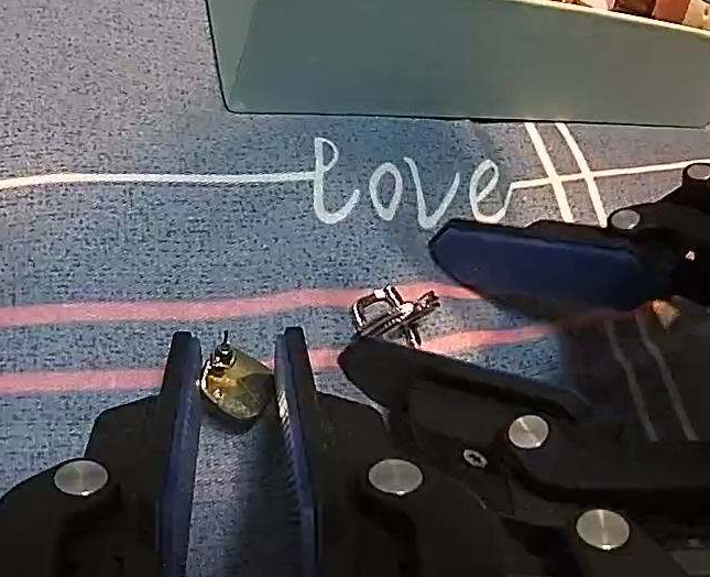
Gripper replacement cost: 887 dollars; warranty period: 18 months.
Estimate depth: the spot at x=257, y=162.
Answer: Around 16.2 cm
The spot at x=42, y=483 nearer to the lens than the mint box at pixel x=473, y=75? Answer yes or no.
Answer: Yes
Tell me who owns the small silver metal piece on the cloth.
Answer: The photo doesn't show who owns the silver metal piece, so I can't tell.
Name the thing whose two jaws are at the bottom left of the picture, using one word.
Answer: Gripper
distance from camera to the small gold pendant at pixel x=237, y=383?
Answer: Around 13.2 cm
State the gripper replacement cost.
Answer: The gripper replacement cost is 887 dollars.
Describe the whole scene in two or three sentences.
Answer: Two black robotic grippers with blue inner pads reach over a blue cloth printed with pink and white lines and the word "love". A small yellowish, shiny piece sits between the jaws of one gripper, and a small silver metal piece lies near the other. A pale green container stands at the top of the view.
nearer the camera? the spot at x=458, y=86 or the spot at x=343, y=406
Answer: The spot at x=343, y=406
